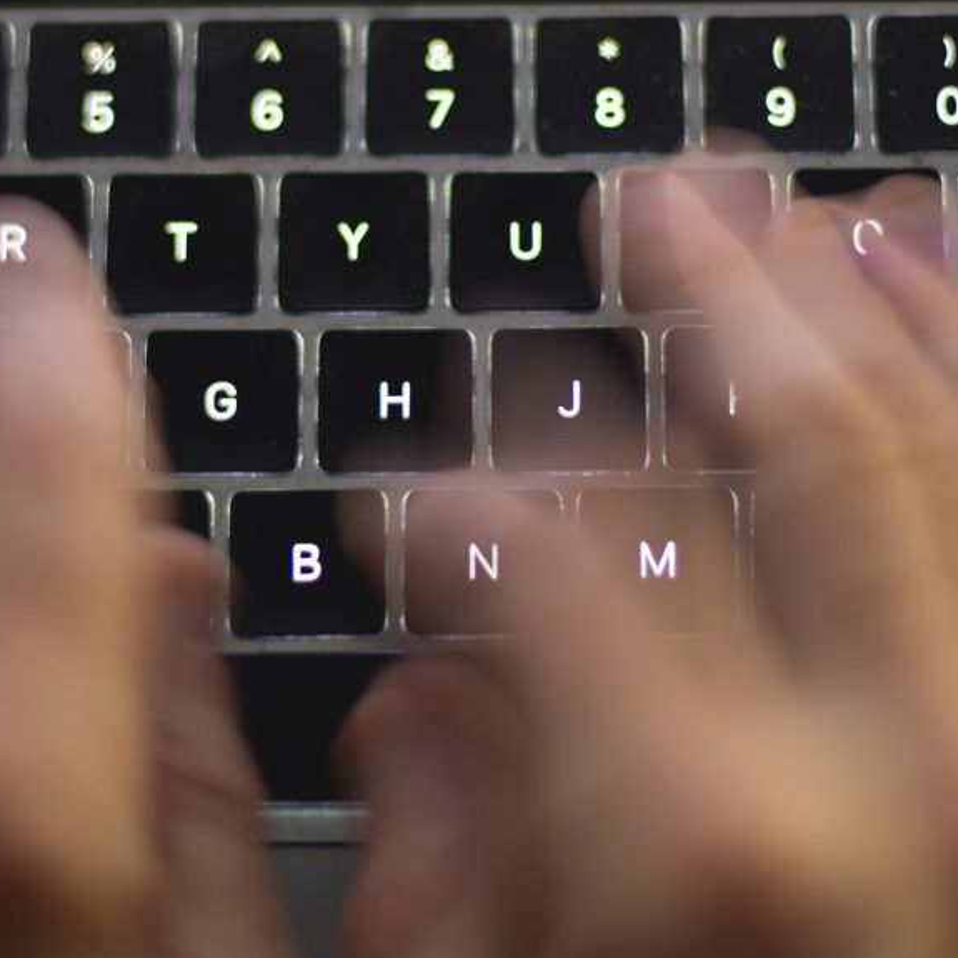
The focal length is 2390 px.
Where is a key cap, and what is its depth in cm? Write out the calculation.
Position in the image: (395, 400)
Edge pixels: (317, 404), (470, 399)
Span in the image = sqrt((470 - 317)^2 + (404 - 399)^2) = 153 px
Actual span: about 1.7 cm
Depth = focal length * actual span / span in the image = 2390 * 1.7 / 153 = 26.6 cm
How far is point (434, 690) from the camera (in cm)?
25.9
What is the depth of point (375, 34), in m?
0.27
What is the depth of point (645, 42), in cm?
27.3
